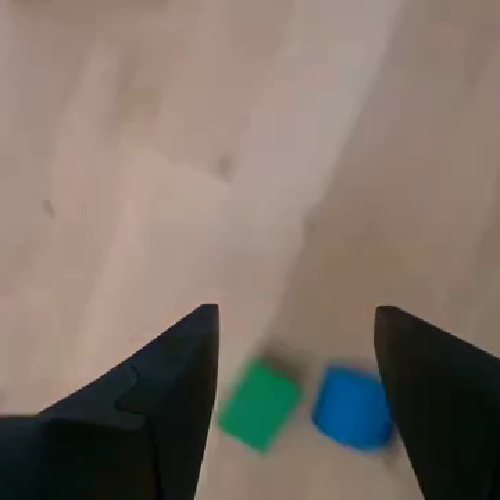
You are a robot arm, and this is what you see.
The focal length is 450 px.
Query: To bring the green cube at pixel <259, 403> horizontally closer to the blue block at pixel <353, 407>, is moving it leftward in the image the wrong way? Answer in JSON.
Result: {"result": "yes"}
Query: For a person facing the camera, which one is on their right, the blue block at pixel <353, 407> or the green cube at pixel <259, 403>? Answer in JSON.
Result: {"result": "the green cube"}
